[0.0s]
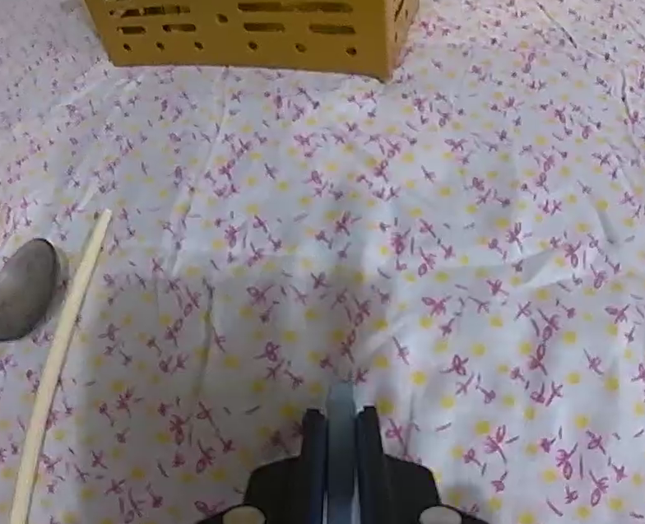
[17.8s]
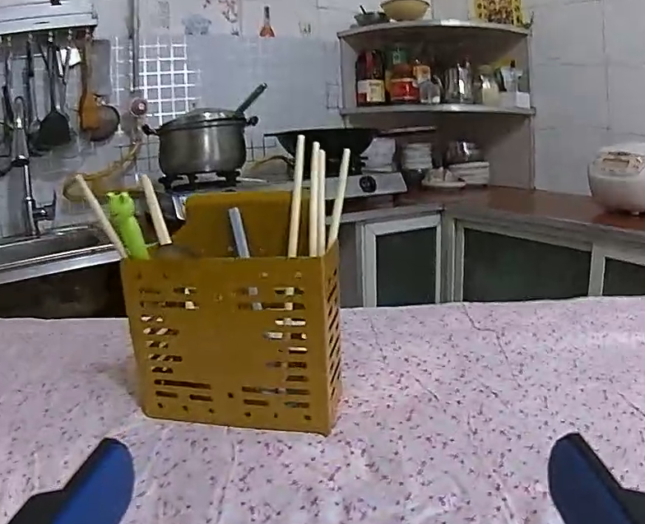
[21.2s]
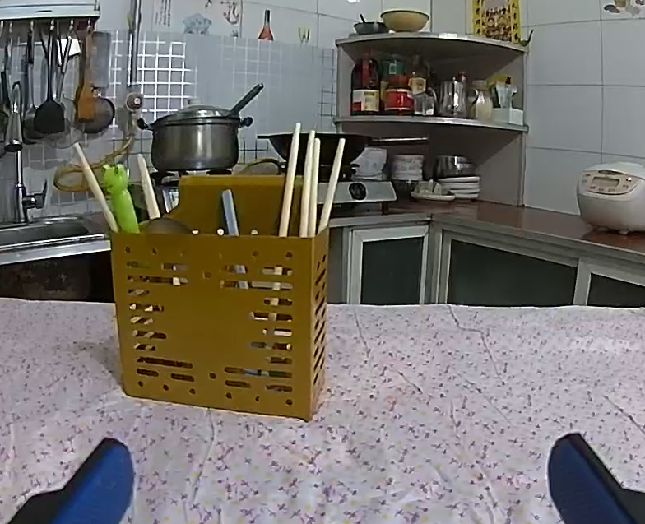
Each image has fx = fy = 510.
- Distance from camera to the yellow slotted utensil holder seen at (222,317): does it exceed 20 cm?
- Yes
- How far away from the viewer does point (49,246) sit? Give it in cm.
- The camera is 93.2 cm from point (49,246).
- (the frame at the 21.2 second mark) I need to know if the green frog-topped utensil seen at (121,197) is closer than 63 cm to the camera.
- Yes
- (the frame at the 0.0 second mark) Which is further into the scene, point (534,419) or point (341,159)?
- Point (341,159) lies farther out.
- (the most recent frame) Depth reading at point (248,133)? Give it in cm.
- The depth is 176.0 cm.
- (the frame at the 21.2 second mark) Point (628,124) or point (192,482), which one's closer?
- The nearer one is point (192,482).
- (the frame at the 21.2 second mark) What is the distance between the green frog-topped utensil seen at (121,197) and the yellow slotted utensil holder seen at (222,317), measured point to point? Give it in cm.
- Roughly 11.0 cm.
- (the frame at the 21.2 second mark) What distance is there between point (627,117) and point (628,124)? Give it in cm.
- approx 2.6 cm
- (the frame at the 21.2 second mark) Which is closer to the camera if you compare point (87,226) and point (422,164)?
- Should be point (87,226).
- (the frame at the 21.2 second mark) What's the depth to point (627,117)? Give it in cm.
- Point (627,117) sits about 144.8 cm away.
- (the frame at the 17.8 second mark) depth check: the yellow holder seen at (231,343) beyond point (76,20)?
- No
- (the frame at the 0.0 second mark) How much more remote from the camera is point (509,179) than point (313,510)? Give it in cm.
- 8.5 cm.
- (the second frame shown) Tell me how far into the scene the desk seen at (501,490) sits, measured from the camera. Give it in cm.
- It's about 26.9 cm away.
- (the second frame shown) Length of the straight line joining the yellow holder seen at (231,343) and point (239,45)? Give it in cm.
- About 156.1 cm.
